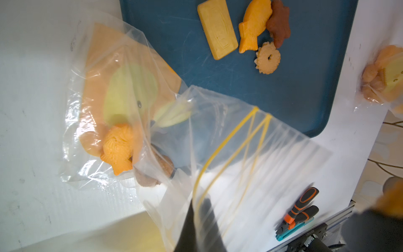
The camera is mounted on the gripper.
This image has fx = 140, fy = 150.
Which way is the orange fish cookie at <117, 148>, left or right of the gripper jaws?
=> left
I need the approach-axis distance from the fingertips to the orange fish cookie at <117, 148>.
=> approx. 0.063 metres
